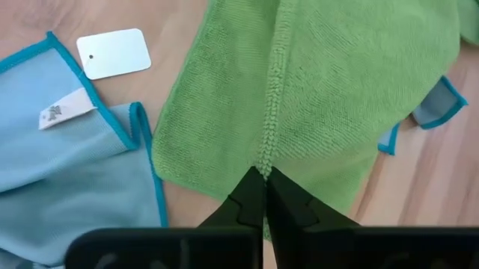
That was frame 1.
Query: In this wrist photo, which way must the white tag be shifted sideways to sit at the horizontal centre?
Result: right
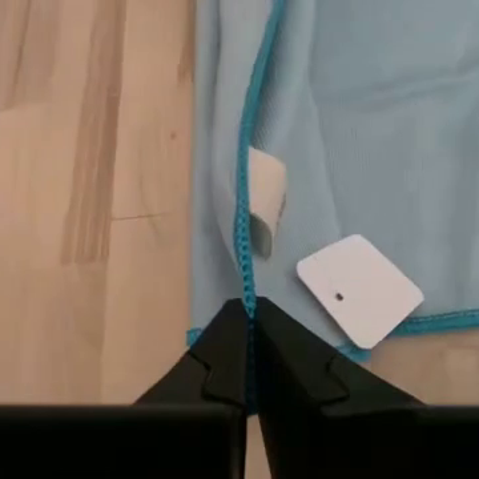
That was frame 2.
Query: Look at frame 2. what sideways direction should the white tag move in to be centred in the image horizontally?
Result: left
